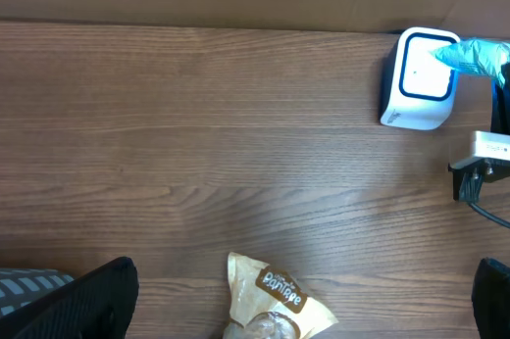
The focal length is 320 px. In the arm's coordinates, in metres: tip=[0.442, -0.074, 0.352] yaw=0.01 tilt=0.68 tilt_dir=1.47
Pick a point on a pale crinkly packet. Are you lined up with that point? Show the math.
Pale crinkly packet: at (276, 313)
Going straight down, the gripper lands at: (276, 243)
Error right in the image ≈ 0.001 m
Error up in the image ≈ -0.080 m
Image right, in the arm's axes = (cos(yaw), sin(yaw)) = (cos(0.01), sin(0.01)) = (1.000, 0.010)
Image up, in the arm's axes = (-sin(yaw), cos(yaw)) = (-0.010, 1.000)
Move = error right · image right + error up · image up = 0.001 · (1.000, 0.010) + (-0.080) · (-0.010, 1.000) = (0.002, -0.080) m
Goal = tip + move = (0.442, -0.074) + (0.002, -0.080) = (0.444, -0.154) m
Length of the move = √(0.002² + (-0.080)²) = 0.080 m
Lined up (within 0.02 m)? 0.080 ≥ 0.02, so no
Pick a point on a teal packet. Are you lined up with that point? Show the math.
Teal packet: at (477, 56)
Going straight down, the gripper lands at: (276, 243)
Error right in the image ≈ 0.207 m
Error up in the image ≈ 0.202 m
Image right, in the arm's axes = (cos(yaw), sin(yaw)) = (cos(0.01), sin(0.01)) = (1.000, 0.010)
Image up, in the arm's axes = (-sin(yaw), cos(yaw)) = (-0.010, 1.000)
Move = error right · image right + error up · image up = 0.207 · (1.000, 0.010) + 0.202 · (-0.010, 1.000) = (0.205, 0.204) m
Goal = tip + move = (0.442, -0.074) + (0.205, 0.204) = (0.647, 0.130) m
Length of the move = √(0.205² + 0.204²) = 0.289 m
Lined up (within 0.02 m)? 0.289 ≥ 0.02, so no
